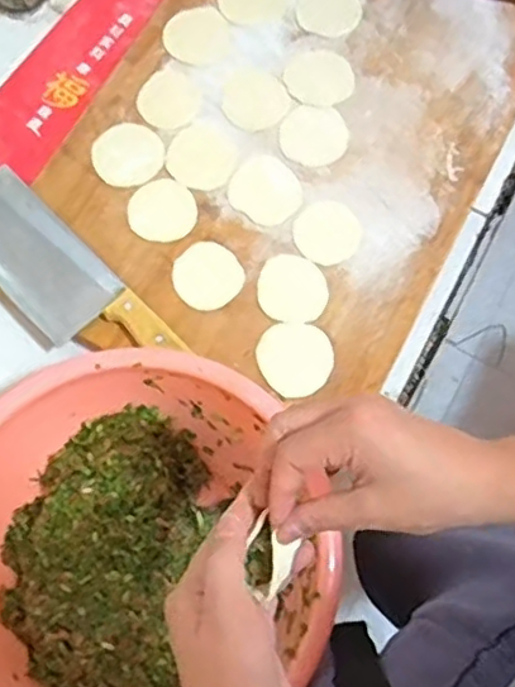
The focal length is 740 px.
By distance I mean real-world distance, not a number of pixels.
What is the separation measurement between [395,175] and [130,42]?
300 mm

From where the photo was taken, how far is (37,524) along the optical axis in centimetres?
57.9

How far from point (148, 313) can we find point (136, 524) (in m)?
0.174

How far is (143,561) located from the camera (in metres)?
0.558

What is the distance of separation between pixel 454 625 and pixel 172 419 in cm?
28.5

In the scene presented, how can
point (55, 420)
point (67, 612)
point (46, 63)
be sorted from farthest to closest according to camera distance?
1. point (46, 63)
2. point (55, 420)
3. point (67, 612)

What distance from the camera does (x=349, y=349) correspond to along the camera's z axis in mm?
640

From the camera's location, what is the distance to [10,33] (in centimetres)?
76.3

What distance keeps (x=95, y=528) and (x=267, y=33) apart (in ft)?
1.641

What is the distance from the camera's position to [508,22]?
736 mm

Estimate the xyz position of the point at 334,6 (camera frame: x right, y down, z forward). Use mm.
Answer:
(79, -344, 742)

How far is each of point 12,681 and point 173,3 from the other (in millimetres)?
633

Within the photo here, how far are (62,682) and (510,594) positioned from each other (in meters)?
0.330

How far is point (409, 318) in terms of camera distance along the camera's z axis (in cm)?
65.2

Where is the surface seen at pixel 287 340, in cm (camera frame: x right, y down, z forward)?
(2.6, -0.2, 64.1)

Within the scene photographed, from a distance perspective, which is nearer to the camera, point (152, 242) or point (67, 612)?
point (67, 612)

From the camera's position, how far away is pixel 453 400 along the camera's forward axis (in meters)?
1.377

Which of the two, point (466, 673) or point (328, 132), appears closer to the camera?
point (466, 673)

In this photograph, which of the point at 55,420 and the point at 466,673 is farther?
the point at 55,420

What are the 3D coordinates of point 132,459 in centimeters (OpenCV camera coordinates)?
(-9.8, 9.1, 58.1)

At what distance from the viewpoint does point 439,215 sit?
2.212 feet

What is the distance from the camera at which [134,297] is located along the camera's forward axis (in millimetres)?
632

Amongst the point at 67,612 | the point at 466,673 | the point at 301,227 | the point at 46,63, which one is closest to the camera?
the point at 466,673
